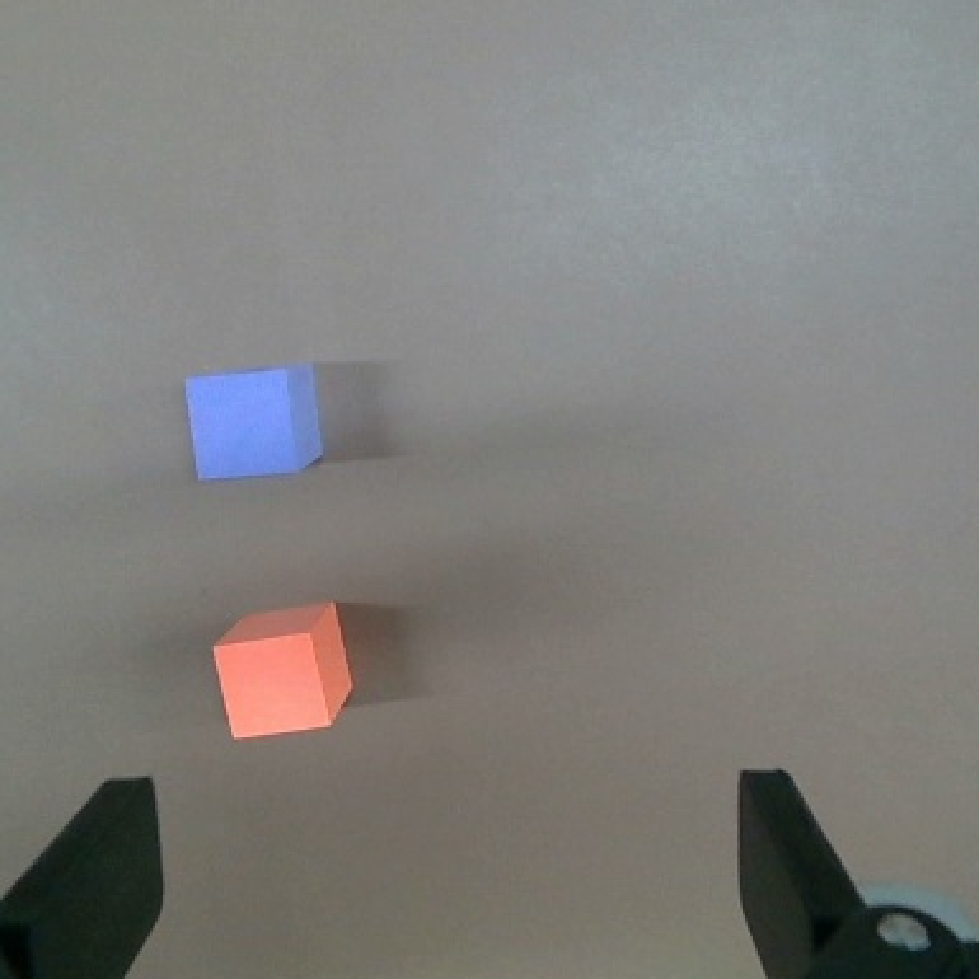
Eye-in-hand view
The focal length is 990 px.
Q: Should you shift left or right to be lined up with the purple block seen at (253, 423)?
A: left
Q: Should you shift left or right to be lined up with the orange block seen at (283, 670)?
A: left
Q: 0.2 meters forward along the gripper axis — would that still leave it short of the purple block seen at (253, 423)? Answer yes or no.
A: Yes.
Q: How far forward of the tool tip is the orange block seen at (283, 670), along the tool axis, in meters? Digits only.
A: 0.411
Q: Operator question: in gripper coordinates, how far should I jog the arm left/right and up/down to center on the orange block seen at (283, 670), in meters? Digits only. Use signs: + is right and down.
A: (-0.123, 0.131)
